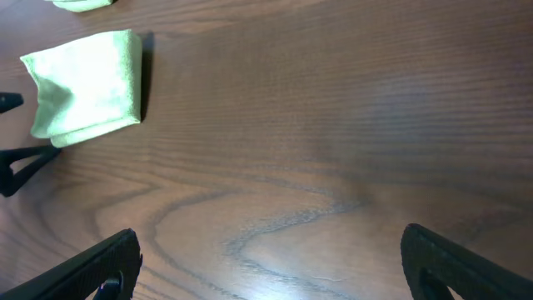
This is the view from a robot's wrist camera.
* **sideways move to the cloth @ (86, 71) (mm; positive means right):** -212
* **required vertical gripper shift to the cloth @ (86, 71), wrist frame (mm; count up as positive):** +23
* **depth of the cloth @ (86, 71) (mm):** 316
